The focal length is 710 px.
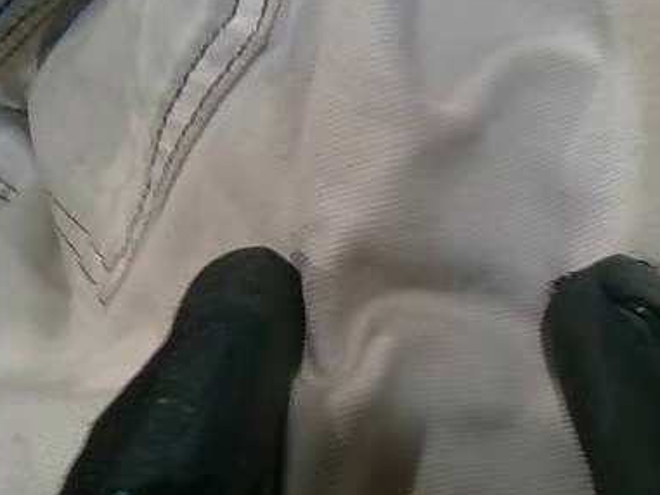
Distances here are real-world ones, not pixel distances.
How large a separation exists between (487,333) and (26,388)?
80mm

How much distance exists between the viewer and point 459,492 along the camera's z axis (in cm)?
9.1

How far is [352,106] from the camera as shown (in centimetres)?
10.1

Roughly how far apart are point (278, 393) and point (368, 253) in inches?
0.92

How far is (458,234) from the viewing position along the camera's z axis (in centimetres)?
10.2

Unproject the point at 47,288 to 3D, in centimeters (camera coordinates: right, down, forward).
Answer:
(-5.7, 0.8, 14.5)

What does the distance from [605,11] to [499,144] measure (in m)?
0.027

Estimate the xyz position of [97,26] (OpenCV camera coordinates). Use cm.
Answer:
(-5.1, -4.8, 15.6)

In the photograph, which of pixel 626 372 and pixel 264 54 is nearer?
pixel 626 372

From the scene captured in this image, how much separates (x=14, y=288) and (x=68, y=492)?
9.4cm

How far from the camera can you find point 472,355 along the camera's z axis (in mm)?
99

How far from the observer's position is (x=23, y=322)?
13.9 centimetres

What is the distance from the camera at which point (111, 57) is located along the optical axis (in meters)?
0.149

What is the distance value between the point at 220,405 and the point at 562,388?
47 mm

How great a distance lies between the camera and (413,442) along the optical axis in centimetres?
9.5

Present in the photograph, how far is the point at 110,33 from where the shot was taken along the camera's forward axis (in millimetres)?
152

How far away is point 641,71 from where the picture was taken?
99 millimetres

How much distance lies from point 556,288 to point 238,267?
1.74 inches

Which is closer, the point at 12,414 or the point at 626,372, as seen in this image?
the point at 626,372

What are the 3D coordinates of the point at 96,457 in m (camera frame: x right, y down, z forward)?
(-0.021, 0.019, 0.065)

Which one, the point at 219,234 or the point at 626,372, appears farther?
the point at 219,234
